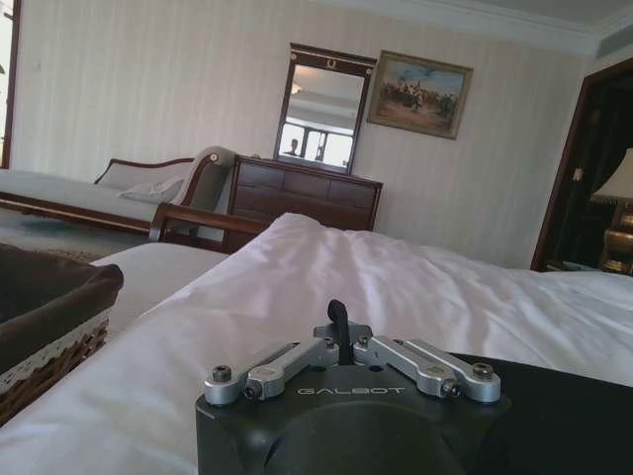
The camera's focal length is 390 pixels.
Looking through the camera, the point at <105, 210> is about 2.81 metres away.
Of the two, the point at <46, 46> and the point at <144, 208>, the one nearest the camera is the point at <144, 208>.
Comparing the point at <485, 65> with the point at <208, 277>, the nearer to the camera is the point at <208, 277>.
